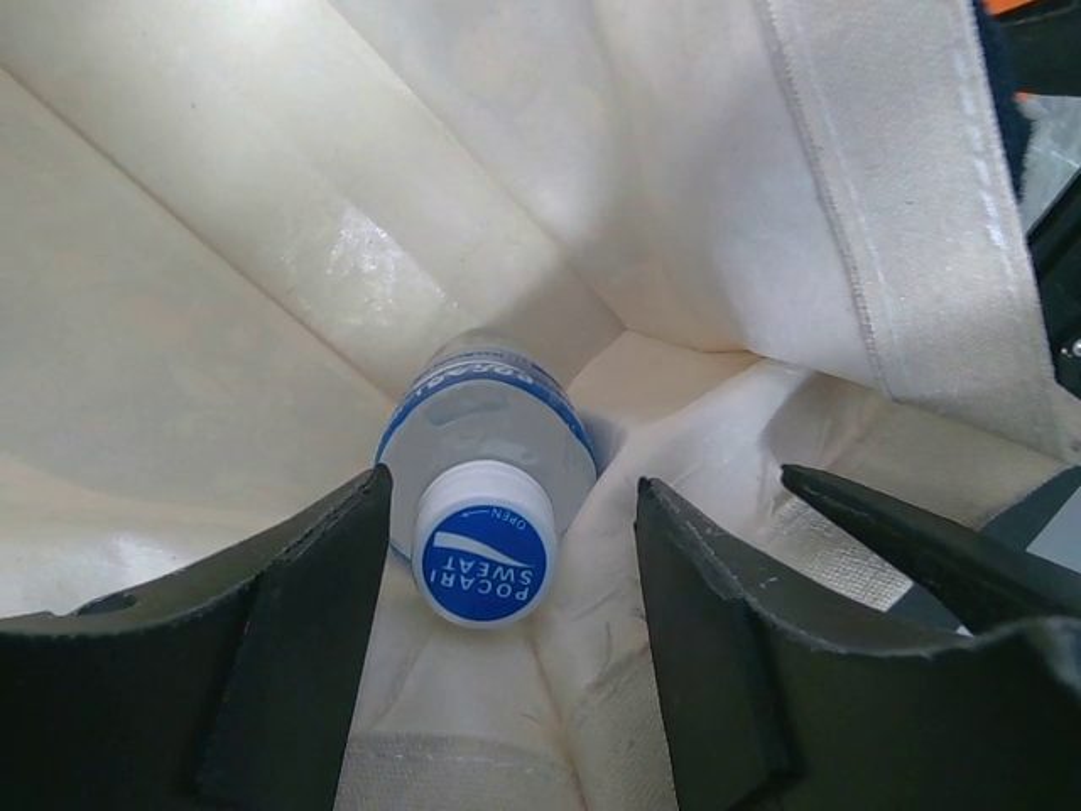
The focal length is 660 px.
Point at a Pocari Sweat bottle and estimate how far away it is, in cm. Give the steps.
Position in the image: (485, 448)
Edge pixels: (384, 437), (570, 522)
Size in pixels = sqrt((570 - 384)^2 + (522 - 437)^2) = 205 px
True size: about 5.3 cm
Distance = focal length * true size / size in pixels = 660 * 5.3 / 205 = 17.1 cm
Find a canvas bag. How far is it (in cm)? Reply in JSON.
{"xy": [733, 210], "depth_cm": 13.8}
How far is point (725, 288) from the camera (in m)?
0.154
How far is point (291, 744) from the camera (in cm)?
9.0
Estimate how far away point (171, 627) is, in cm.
6.1
